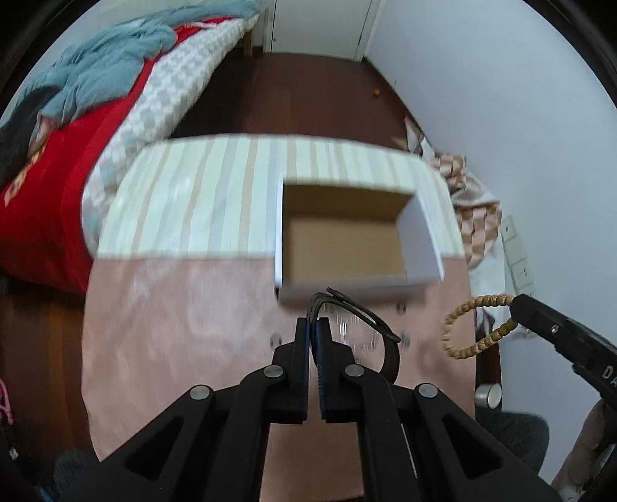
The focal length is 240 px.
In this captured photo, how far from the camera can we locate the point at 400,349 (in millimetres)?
268

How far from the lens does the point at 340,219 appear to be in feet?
1.059

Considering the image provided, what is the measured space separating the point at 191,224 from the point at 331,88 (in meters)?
1.543

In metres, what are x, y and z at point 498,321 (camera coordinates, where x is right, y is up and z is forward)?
(0.606, -0.188, 0.564)

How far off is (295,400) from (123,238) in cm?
33.8

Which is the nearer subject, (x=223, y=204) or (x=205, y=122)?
(x=223, y=204)

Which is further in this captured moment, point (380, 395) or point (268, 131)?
point (268, 131)

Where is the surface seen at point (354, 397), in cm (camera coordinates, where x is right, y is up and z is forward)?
(1.5, -4.5, 6.9)

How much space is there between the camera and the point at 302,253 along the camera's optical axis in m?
0.296

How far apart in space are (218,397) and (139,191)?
1.210ft

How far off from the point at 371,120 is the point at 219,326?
1.397 metres

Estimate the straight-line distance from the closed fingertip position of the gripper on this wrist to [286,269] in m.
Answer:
0.159

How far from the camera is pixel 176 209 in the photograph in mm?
294

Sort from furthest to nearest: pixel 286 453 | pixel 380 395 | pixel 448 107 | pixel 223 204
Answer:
pixel 448 107 → pixel 223 204 → pixel 286 453 → pixel 380 395

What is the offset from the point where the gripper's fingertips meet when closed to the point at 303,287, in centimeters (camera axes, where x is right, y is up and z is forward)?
(-0.7, 1.0, 10.6)

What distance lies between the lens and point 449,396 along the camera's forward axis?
249 millimetres

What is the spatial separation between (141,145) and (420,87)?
145.0 cm

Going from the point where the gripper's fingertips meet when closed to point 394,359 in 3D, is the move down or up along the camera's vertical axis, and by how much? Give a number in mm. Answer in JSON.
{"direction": "down", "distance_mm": 24}

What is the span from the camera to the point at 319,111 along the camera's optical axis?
1.147 m

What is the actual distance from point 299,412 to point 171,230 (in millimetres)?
299

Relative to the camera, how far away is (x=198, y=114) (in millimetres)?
1018

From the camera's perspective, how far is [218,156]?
340 mm

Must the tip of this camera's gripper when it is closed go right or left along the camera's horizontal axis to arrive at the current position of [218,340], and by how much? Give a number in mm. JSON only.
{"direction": "left", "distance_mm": 102}

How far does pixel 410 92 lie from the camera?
1132 millimetres

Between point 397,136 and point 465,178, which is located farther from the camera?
point 397,136

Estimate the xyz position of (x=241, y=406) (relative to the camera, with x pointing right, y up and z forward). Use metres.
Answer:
(-0.020, -0.043, 0.059)

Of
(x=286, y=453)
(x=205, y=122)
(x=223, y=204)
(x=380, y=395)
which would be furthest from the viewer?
(x=205, y=122)
